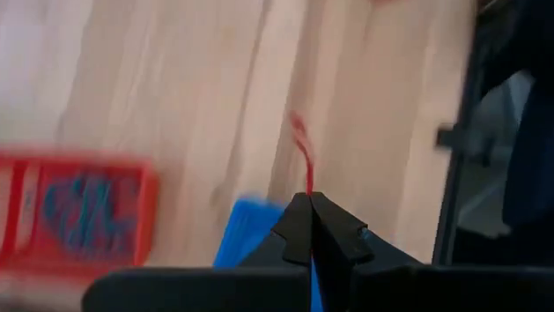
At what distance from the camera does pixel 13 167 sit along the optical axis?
11.28 inches

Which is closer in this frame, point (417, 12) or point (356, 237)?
point (356, 237)

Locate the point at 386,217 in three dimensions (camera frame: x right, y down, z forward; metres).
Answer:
(0.118, 0.066, 0.305)

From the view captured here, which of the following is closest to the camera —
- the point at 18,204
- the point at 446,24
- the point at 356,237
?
the point at 356,237

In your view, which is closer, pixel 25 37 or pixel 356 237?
pixel 356 237

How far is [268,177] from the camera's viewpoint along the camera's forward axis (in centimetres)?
30.6

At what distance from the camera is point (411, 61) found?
31.9cm

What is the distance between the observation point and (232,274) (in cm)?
3.4

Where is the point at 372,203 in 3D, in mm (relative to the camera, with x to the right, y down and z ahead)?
(103, 51, 306)

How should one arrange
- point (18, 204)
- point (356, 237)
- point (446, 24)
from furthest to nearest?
point (446, 24), point (18, 204), point (356, 237)

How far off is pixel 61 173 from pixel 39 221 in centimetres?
5.6

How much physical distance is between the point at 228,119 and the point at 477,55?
28.9cm

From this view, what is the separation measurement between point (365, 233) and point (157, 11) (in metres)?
0.342

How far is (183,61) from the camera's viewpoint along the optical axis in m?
0.314

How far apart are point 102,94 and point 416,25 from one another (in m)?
0.357

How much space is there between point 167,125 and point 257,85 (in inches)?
4.17

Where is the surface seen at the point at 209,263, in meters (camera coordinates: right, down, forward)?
(-0.071, 0.112, 0.298)

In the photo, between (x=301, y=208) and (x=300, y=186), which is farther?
(x=300, y=186)

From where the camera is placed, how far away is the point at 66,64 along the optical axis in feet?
1.017

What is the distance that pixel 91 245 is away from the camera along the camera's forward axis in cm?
29.7

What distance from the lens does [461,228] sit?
314 millimetres

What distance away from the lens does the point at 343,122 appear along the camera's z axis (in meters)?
0.312

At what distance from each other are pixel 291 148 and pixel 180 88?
137 mm
